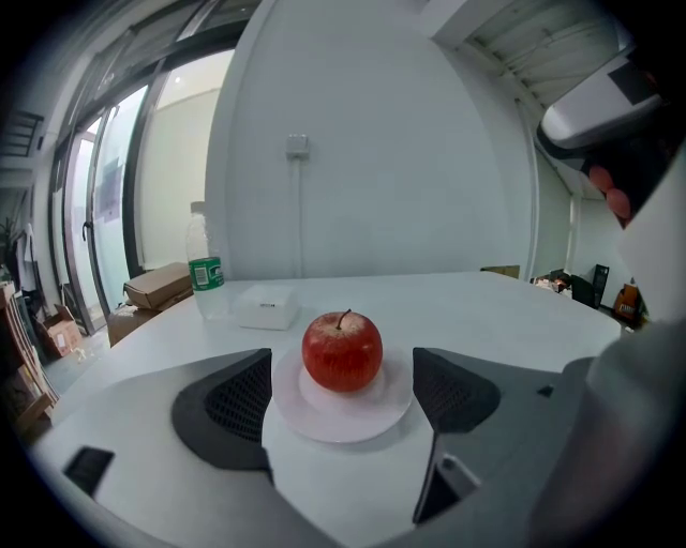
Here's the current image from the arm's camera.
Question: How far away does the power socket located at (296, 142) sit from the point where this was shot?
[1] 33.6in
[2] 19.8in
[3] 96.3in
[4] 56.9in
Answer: [2] 19.8in

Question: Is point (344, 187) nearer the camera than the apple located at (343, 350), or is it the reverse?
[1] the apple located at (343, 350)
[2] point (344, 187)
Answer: [1] the apple located at (343, 350)

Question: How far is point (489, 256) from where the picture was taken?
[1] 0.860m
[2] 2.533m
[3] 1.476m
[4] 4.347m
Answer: [1] 0.860m

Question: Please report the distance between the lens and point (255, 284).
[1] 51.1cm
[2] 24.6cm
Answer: [1] 51.1cm

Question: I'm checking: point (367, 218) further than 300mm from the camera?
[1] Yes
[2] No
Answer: [1] Yes

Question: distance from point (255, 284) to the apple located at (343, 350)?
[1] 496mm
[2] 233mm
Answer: [1] 496mm

